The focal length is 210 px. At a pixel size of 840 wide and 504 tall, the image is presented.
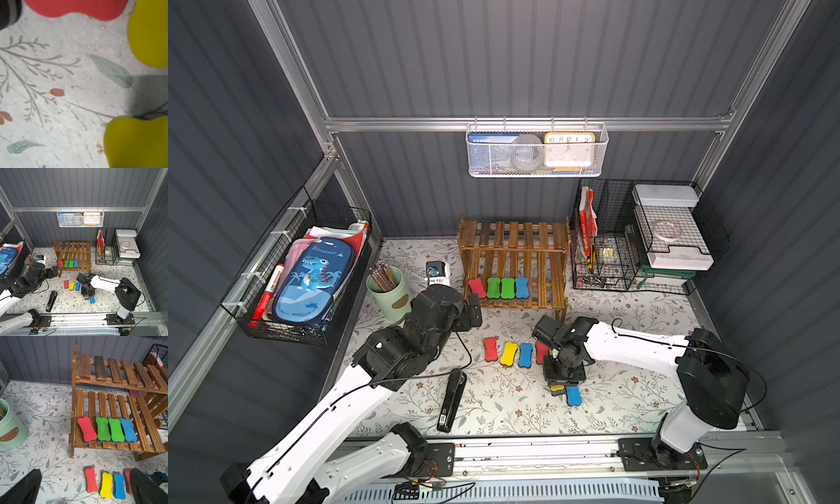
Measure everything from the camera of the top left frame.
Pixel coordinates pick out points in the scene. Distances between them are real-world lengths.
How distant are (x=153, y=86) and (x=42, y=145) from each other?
0.089m

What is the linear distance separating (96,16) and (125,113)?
0.061m

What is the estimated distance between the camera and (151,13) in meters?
0.065

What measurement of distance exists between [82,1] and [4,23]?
43 millimetres

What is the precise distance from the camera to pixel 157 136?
0.088 m

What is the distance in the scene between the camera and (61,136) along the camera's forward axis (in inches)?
5.83

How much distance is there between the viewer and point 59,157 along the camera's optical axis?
0.529ft

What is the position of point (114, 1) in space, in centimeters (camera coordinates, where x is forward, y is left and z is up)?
(6.8, -1.0, 2.5)

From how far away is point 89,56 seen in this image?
108 millimetres

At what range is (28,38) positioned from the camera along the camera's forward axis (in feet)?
0.380

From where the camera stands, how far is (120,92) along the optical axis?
112mm

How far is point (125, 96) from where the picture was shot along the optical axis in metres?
0.112

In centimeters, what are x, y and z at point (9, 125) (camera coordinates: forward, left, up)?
(15.9, 4.3, -2.3)

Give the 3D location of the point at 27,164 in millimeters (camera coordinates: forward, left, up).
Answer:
(179, 36, -53)

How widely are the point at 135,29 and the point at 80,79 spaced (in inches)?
2.05

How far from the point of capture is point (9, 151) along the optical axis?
17.6cm

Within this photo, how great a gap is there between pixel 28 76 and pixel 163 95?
0.239ft

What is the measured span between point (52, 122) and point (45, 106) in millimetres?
12
